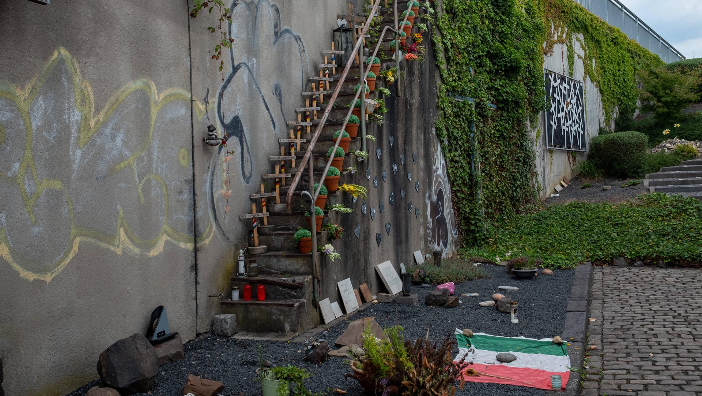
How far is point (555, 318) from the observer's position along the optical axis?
619 centimetres

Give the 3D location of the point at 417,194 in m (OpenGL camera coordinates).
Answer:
(1.15, 0.05, -9.38)

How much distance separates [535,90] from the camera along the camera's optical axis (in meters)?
14.3

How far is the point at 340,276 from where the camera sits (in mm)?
6617

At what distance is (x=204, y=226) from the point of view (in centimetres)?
560

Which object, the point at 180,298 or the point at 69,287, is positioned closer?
the point at 69,287

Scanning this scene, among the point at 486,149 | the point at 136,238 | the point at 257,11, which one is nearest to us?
the point at 136,238

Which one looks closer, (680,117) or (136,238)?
(136,238)

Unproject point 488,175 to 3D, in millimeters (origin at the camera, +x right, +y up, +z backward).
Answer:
(3020, 495, -11898)

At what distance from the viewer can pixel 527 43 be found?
13.5 metres

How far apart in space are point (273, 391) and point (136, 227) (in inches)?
79.8

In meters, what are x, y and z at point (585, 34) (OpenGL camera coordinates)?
(7.99, 5.56, -18.41)

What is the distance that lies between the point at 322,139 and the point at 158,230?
3.02 m

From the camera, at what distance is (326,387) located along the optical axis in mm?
4062

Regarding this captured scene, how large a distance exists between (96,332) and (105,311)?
17cm

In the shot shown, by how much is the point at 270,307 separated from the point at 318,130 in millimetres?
2208

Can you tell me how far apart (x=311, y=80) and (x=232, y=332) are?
398cm

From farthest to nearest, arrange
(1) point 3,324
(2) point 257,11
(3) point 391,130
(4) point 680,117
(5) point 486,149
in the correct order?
(4) point 680,117
(5) point 486,149
(3) point 391,130
(2) point 257,11
(1) point 3,324

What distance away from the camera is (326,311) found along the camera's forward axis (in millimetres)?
6043

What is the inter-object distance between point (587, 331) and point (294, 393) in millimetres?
3636

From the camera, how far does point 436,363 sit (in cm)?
352

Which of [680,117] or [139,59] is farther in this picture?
[680,117]

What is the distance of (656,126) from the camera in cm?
1958
